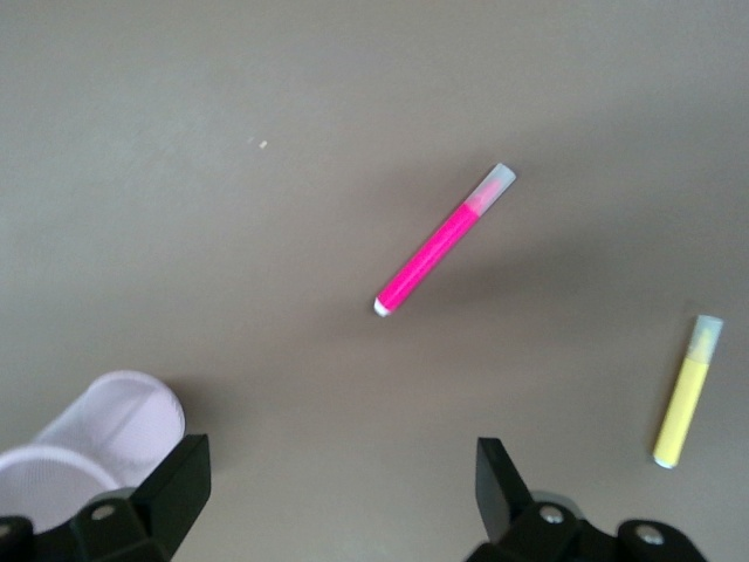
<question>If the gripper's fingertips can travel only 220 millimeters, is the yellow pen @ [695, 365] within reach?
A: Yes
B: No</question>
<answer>B: No</answer>
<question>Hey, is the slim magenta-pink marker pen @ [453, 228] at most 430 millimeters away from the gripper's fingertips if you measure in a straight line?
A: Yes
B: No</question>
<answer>A: Yes</answer>
